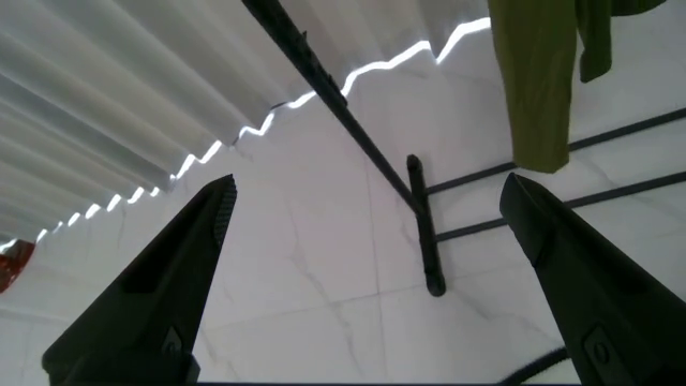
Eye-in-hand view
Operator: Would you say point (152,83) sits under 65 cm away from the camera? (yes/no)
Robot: no
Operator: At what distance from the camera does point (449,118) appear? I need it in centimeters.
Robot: approximately 103.9 cm
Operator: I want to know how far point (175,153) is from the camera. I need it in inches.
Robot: approximately 61.2 in
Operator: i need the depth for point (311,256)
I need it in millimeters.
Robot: approximately 1046 mm
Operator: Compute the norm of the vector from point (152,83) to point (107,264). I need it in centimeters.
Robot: approximately 89.8 cm
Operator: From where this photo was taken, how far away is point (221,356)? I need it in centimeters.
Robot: approximately 104.2 cm
